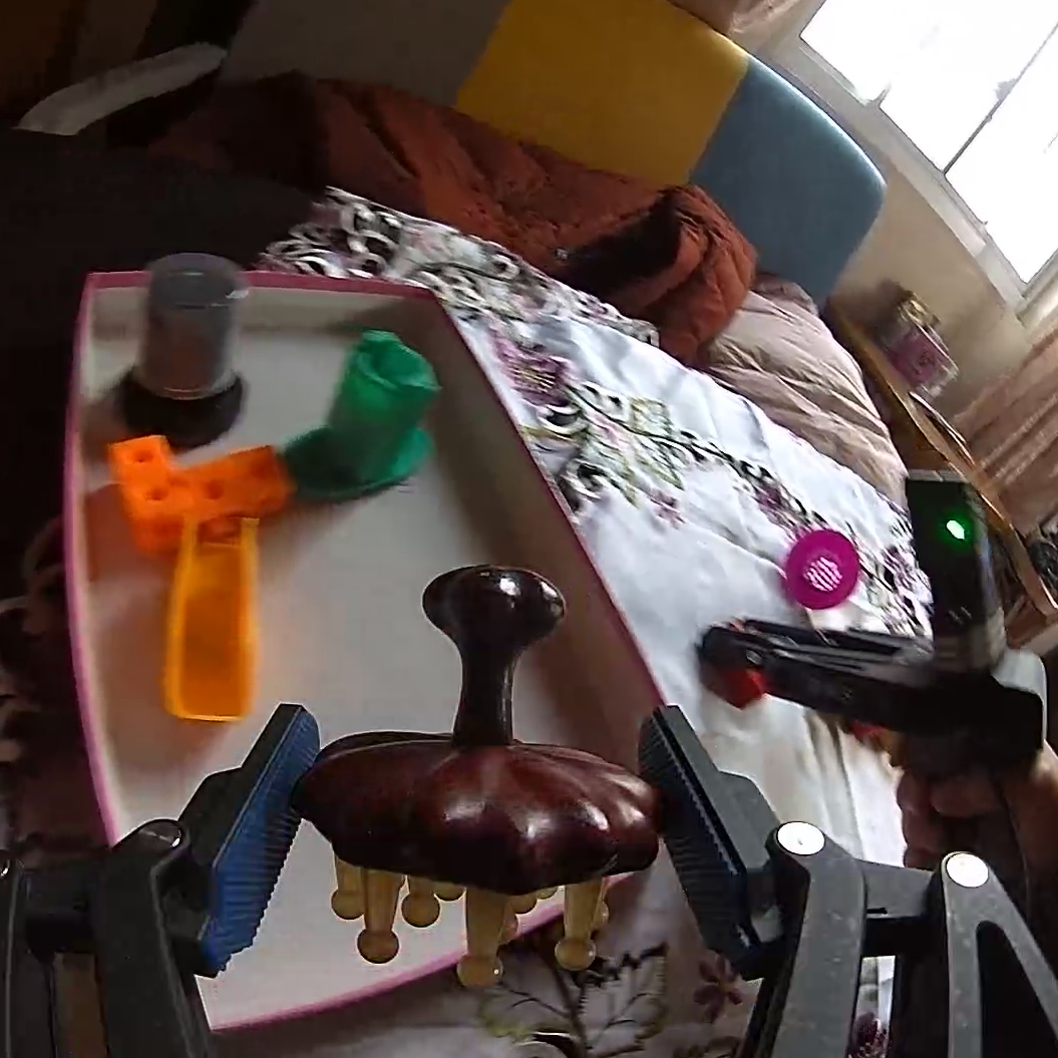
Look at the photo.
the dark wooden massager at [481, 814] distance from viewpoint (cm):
7.5
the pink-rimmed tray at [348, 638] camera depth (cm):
21.4
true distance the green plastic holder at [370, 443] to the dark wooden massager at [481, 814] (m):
0.182
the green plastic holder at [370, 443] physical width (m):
0.069
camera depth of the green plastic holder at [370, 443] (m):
0.235
